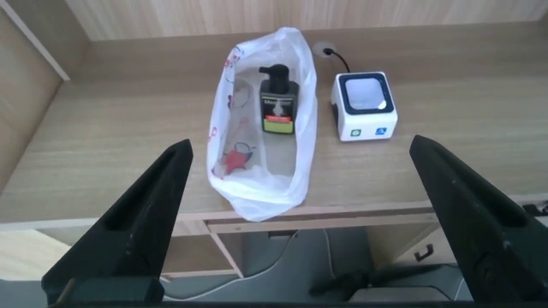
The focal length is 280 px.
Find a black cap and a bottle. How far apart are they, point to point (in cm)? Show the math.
Black cap: at (278, 71), depth ≈ 42.6 cm
Bottle: at (278, 92), depth ≈ 44.6 cm
Offset across the image ≈ 2.8 cm
Depth offset = 44.6 − 42.6 = 2.0 cm
Distance = √(offset across the image² + depth offset²) = √(2.8² + 2.0²) = 3.4 cm
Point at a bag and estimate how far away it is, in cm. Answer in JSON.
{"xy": [259, 161], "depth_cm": 49.5}
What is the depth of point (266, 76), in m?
0.604
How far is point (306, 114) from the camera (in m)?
0.453
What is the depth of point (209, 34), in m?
0.704
